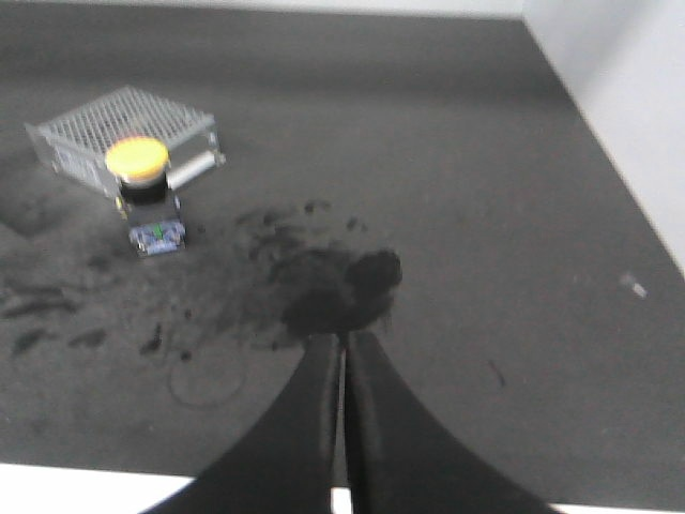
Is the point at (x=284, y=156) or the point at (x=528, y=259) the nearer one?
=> The point at (x=528, y=259).
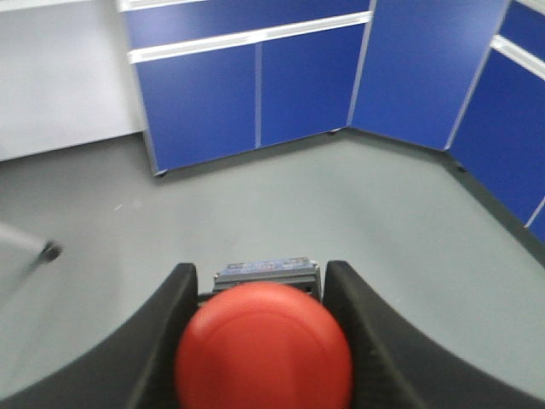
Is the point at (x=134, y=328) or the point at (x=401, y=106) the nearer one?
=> The point at (x=134, y=328).
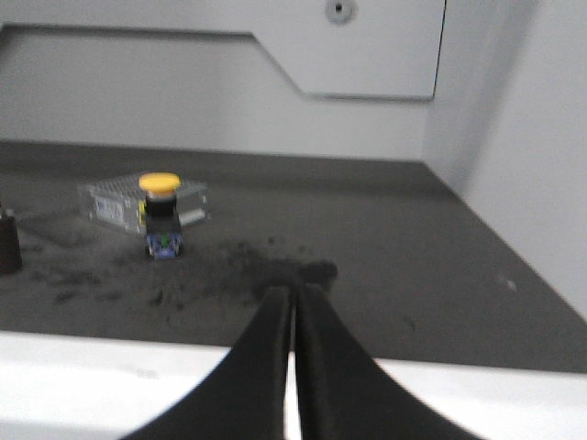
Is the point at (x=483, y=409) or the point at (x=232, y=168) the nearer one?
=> The point at (x=483, y=409).
